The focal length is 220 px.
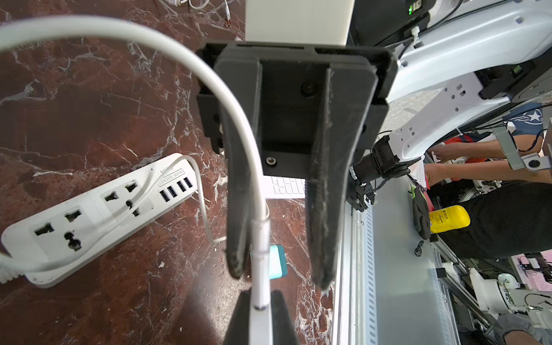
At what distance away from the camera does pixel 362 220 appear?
54.2 centimetres

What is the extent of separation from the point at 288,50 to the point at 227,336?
0.360 ft

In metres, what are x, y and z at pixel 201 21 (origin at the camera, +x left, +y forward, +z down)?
(0.148, 0.424, -0.278)

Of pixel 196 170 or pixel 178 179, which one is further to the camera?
pixel 196 170

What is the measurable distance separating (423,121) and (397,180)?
488 mm

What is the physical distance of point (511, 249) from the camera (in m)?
0.98

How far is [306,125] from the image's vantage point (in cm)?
11.7

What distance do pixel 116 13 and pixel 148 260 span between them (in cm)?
32.8

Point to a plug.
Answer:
(261, 254)

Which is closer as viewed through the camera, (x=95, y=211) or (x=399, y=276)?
(x=95, y=211)

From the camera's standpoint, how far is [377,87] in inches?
4.49

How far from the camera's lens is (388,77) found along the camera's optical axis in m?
0.11

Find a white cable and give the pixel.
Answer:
(89, 26)

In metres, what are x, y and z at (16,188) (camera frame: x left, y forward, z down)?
(0.225, 0.171, 0.013)

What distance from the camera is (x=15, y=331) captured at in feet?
0.47

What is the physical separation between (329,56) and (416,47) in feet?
0.62

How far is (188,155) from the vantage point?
0.29 metres

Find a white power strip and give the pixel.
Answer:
(89, 218)

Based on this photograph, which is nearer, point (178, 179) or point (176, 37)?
point (178, 179)

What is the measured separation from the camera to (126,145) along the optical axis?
24.5 cm
